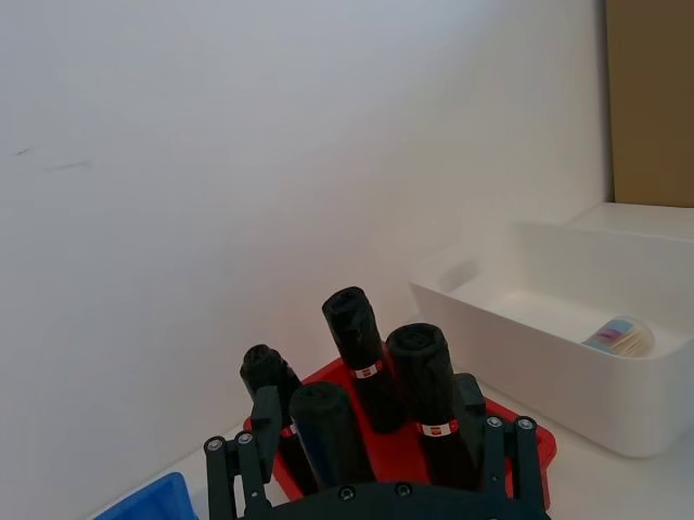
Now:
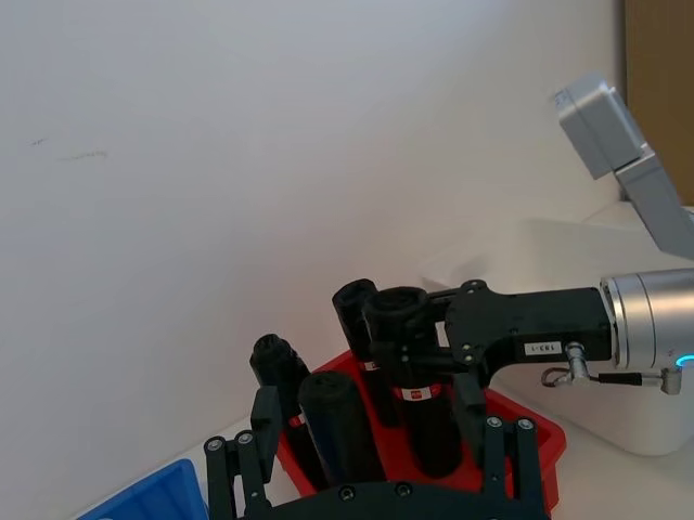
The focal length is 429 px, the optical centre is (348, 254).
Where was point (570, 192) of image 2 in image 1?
[556, 196]
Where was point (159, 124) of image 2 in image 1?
[146, 134]
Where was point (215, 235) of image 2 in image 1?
[203, 245]
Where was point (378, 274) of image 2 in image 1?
[367, 281]
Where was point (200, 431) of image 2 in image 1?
[190, 443]
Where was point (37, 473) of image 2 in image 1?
[23, 492]
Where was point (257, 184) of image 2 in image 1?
[245, 193]
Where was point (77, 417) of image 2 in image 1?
[65, 432]
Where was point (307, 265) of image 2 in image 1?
[297, 274]
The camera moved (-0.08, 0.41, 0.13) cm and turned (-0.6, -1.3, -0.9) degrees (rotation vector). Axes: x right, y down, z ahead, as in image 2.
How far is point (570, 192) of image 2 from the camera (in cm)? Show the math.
In image 1: (556, 196)
Lens distortion: small
Without the rotation = (556, 196) rotated by (0.6, 1.3, 0.9) degrees = (569, 194)
Shift in y = 194 - 192 = 2 px, too small to triangulate
Estimated depth ≈ 75.4 cm
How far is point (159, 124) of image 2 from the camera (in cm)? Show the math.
In image 1: (146, 134)
Lens distortion: small
Without the rotation = (146, 134) rotated by (0.6, 1.3, 0.9) degrees = (159, 127)
Shift in y = 127 - 124 = 3 px, too small to triangulate
Estimated depth ≈ 43.5 cm
